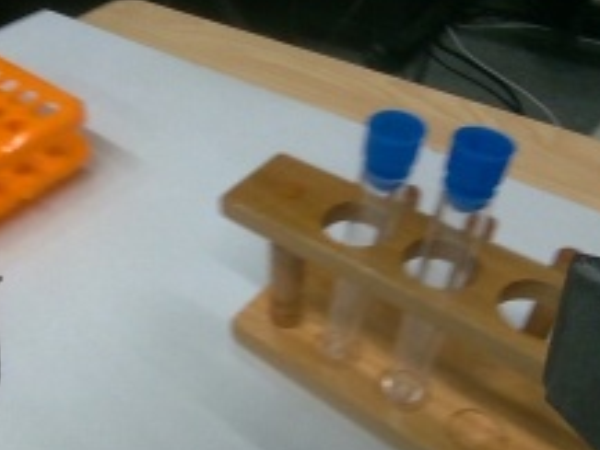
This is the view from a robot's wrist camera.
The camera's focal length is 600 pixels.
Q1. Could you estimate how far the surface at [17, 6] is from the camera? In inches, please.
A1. around 48.1 inches

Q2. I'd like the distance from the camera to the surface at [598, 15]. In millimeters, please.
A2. around 1974 millimeters

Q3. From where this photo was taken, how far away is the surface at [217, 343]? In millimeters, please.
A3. around 269 millimeters

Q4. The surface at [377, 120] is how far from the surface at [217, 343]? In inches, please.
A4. around 5.4 inches

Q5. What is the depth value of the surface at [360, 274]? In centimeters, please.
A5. around 19.1 centimeters

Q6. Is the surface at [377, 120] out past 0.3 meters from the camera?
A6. no

